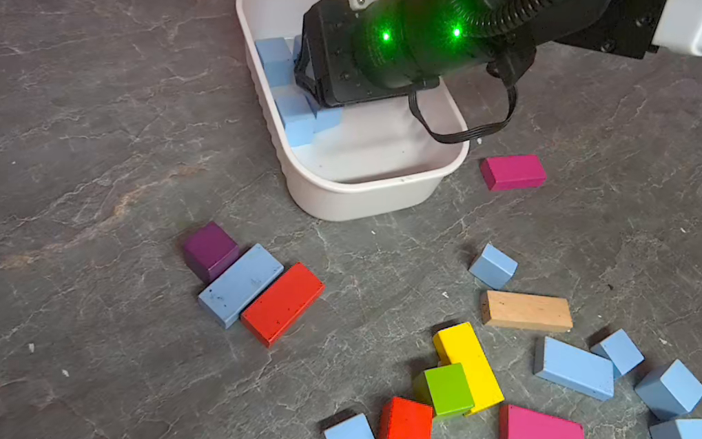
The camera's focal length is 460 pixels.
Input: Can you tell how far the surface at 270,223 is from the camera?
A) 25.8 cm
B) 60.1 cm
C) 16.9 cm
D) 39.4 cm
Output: D) 39.4 cm
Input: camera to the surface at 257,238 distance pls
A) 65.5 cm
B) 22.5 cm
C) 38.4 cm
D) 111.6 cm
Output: C) 38.4 cm
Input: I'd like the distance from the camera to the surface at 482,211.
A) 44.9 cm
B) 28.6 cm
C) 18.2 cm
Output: A) 44.9 cm
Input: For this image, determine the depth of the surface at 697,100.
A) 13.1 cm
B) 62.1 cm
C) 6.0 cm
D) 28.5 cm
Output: B) 62.1 cm
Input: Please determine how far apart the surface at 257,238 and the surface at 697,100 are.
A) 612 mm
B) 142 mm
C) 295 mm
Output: A) 612 mm
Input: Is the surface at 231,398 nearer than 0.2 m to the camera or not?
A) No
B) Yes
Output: A) No
